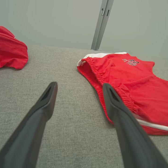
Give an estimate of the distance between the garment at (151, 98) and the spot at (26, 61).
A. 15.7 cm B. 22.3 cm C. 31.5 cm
C

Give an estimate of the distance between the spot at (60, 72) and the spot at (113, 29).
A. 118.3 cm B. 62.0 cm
B

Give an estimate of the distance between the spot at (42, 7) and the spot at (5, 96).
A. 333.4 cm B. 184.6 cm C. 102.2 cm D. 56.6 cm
D

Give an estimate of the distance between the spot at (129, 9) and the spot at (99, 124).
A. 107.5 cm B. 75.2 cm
B

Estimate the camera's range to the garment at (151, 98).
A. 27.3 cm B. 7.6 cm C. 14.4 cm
A

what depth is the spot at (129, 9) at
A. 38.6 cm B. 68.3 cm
B

